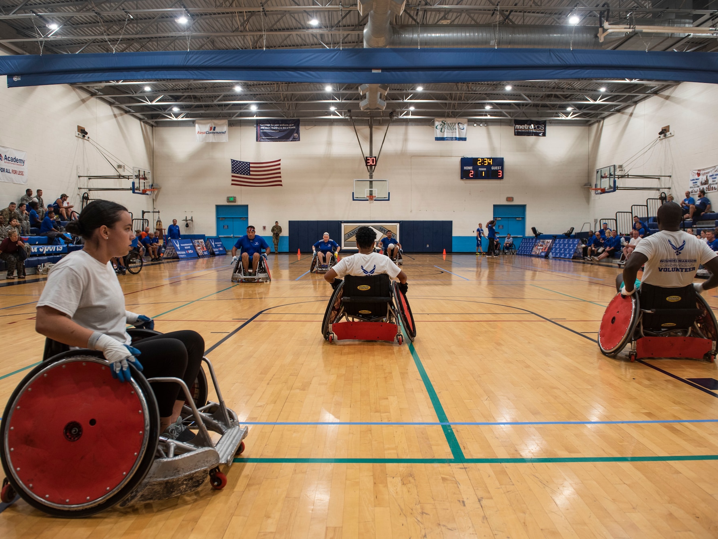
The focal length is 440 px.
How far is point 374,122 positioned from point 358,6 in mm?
13394

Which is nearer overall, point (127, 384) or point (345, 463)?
point (127, 384)

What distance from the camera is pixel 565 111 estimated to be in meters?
23.3

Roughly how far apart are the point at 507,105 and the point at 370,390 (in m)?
22.9

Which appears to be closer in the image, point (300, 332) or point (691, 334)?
point (691, 334)

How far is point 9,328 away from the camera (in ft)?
18.2

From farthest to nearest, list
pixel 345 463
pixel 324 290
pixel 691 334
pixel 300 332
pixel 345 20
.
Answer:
pixel 345 20
pixel 324 290
pixel 300 332
pixel 691 334
pixel 345 463

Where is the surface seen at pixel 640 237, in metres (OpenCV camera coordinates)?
(10.04, -1.14, 15.58)

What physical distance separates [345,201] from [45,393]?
23120 millimetres

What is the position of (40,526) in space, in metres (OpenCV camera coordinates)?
(-1.32, 1.07, 1.80)

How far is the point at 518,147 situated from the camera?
2445cm

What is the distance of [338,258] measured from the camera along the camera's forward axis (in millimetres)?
17807

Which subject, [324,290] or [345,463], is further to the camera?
[324,290]

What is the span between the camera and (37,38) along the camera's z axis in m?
13.1

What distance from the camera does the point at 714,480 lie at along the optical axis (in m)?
2.11

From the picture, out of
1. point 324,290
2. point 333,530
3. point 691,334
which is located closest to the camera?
point 333,530

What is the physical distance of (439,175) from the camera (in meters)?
24.5

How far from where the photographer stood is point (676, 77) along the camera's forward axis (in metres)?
12.2

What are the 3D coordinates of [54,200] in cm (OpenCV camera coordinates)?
(-1171, -265, 1667)

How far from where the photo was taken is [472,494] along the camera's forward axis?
1999mm

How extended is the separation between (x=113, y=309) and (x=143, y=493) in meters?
0.82

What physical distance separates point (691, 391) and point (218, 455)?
11.4ft

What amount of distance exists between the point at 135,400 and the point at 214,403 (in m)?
0.76
